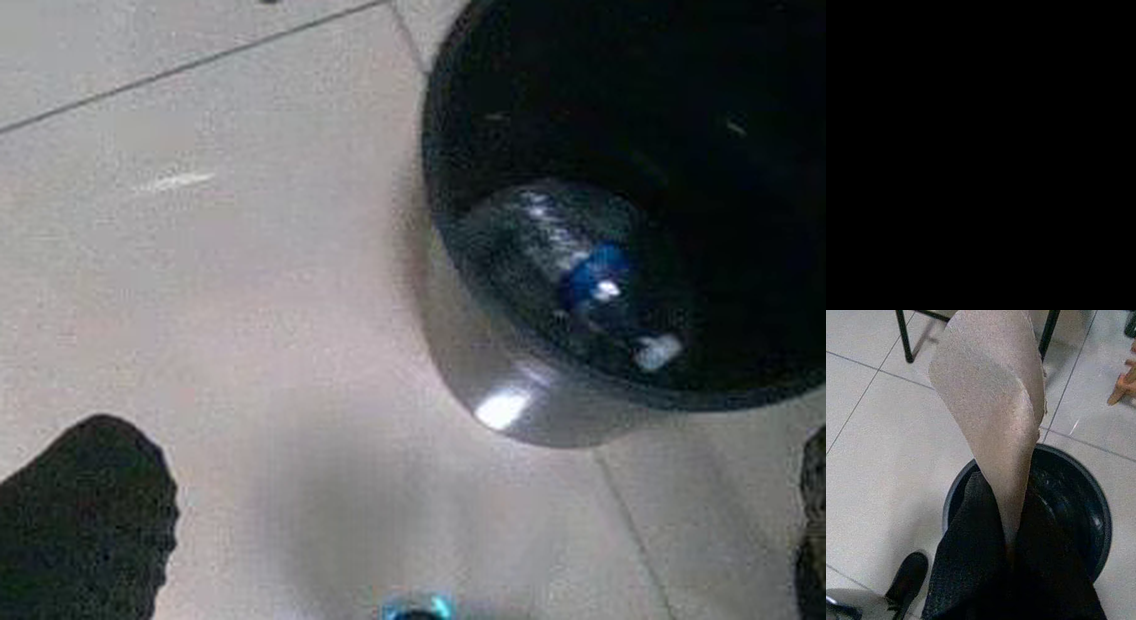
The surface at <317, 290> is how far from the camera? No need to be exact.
It's roughly 70cm from the lens.
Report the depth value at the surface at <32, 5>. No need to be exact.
The depth is 74cm.
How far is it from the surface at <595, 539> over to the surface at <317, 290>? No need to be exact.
That's roughly 25cm.
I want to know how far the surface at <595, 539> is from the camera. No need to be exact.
Roughly 66cm from the viewpoint.
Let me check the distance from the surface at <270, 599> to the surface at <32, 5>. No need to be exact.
Best guess: 46cm.
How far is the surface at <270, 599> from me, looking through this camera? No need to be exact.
Depth: 63cm.
